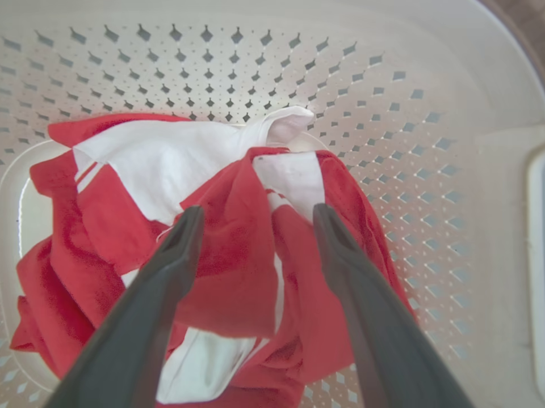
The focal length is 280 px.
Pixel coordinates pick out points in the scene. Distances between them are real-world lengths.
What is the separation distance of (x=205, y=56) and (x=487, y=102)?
0.125 meters

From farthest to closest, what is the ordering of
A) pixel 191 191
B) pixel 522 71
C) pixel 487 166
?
pixel 191 191
pixel 487 166
pixel 522 71

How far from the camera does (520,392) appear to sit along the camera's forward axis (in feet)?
0.371

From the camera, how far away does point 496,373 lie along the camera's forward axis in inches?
4.86

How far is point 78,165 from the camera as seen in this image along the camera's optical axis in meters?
0.161

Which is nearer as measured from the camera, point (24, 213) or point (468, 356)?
point (468, 356)

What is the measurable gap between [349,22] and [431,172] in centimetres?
8.8

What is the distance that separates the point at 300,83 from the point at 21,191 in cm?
20.9

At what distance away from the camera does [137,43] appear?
120 mm

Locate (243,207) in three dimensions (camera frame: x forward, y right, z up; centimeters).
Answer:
(13.1, -1.4, -0.2)

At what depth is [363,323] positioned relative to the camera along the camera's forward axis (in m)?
0.068

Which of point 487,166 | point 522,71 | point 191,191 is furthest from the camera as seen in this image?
point 191,191

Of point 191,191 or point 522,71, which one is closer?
point 522,71

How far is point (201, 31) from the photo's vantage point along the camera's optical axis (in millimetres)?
115

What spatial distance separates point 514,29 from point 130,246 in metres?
0.191

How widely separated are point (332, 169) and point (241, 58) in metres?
0.081

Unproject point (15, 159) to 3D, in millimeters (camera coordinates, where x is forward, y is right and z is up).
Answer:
(180, -175, 30)

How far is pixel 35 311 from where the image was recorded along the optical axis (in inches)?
5.46

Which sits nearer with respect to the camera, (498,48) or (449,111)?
(498,48)

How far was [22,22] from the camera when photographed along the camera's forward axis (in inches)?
3.85

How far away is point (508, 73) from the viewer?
0.334ft

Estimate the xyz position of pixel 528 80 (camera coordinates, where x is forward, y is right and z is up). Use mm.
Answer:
(99, 93, 45)

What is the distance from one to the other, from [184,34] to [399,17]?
8.7 centimetres
